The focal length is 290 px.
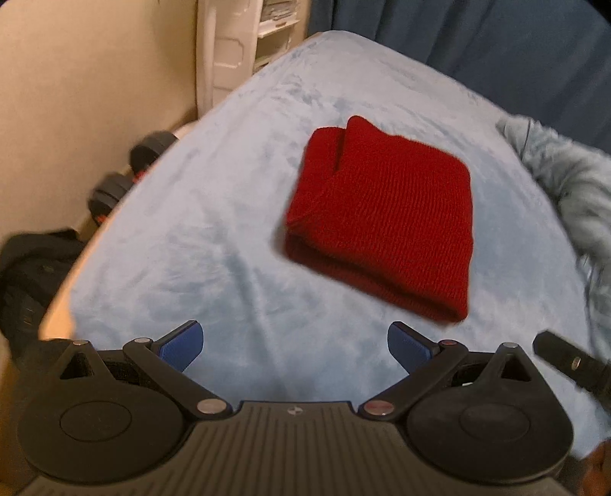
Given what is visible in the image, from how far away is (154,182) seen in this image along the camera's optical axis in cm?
37.6

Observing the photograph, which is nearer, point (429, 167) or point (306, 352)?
point (306, 352)

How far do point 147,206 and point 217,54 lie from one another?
0.909 m

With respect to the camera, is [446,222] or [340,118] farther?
[340,118]

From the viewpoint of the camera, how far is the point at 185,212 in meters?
0.354

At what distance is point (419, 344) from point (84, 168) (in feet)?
3.072

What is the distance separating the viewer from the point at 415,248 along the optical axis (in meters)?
0.320

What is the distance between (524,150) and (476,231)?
2.197 ft

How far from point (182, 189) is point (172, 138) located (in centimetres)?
58.9

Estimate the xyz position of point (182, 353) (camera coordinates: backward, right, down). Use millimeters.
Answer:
(-112, -50, 44)

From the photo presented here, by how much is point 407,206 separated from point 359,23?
1254mm

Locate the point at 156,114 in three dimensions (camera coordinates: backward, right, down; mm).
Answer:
(-887, -531, -532)

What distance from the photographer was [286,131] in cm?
49.0

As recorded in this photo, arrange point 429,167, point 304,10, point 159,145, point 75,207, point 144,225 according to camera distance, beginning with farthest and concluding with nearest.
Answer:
point 304,10 > point 159,145 > point 75,207 > point 429,167 > point 144,225

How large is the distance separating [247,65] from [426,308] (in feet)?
3.448

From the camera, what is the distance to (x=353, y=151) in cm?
37.7

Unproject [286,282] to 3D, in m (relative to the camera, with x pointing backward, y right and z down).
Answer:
(-0.328, -0.012, 0.032)

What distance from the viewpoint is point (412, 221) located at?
335 mm

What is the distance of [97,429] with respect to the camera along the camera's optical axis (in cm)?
4.2

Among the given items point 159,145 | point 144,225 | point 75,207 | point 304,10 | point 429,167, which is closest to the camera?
point 144,225

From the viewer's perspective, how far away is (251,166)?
0.422 m

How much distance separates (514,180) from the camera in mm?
641

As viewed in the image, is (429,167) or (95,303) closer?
(95,303)
